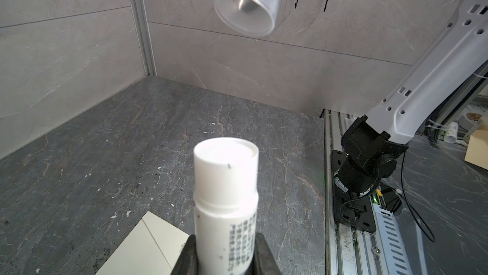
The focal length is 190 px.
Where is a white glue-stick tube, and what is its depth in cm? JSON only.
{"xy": [225, 196], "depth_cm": 6.0}
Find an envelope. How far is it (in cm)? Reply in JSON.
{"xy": [135, 271], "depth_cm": 28.5}
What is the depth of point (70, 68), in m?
0.55
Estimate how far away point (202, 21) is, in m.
0.66
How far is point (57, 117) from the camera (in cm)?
54.0
